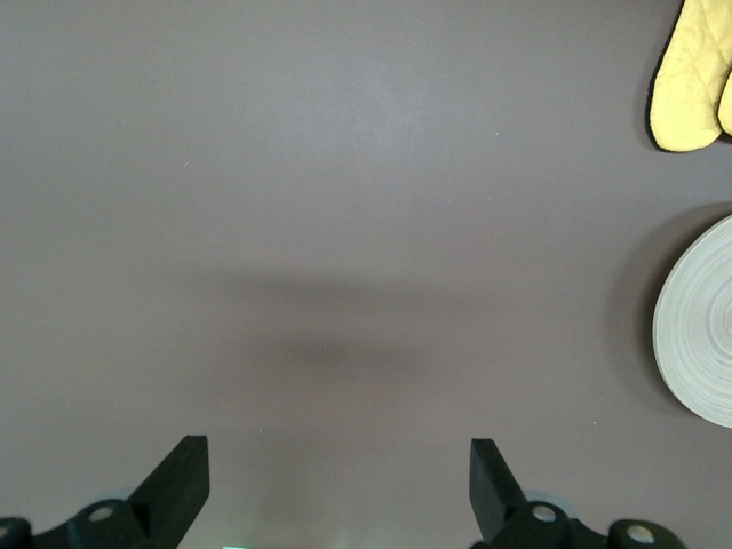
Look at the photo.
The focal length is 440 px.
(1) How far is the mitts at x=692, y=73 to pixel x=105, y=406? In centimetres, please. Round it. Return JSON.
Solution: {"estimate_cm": 83}
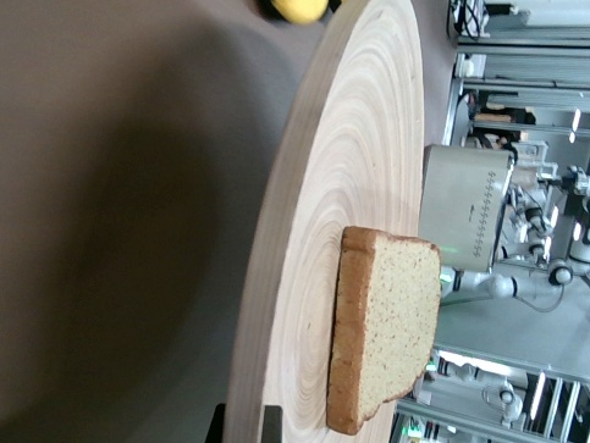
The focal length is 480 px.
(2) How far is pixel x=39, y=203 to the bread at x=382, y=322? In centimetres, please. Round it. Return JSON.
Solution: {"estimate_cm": 19}
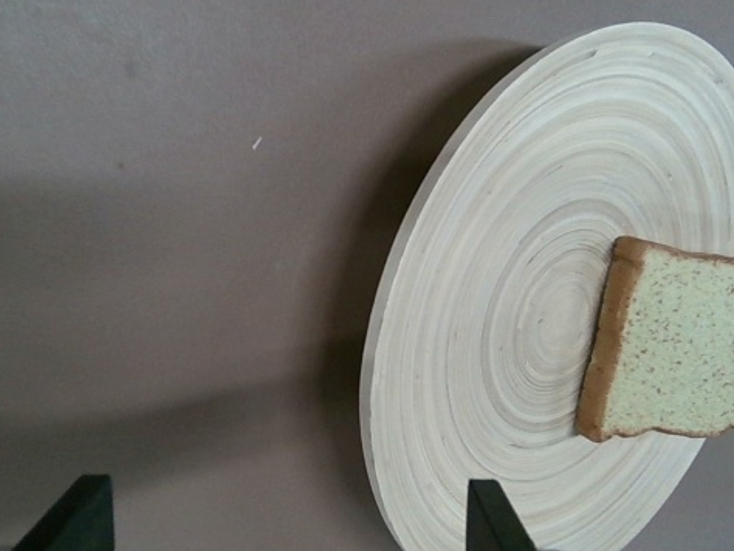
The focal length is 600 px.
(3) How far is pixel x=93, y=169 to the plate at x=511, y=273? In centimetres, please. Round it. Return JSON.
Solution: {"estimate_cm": 20}
